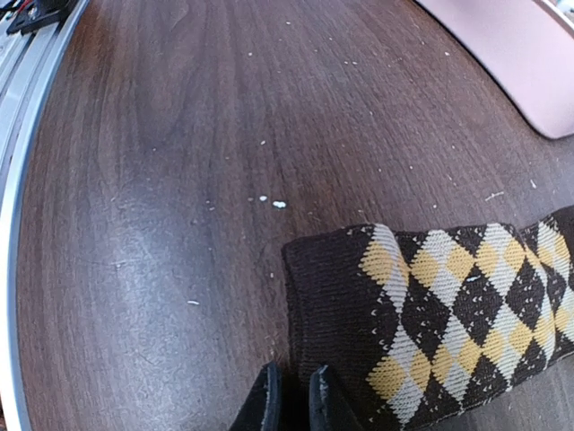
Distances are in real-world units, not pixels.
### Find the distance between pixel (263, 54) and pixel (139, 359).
16.9 cm.

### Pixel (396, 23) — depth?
20.6 cm.

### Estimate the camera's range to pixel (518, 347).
9.7 cm.

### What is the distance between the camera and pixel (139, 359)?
9.1 cm.

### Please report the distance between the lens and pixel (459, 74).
18.6 cm.

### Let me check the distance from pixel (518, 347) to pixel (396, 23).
24.0 cm.

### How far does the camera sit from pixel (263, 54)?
16.5 cm.

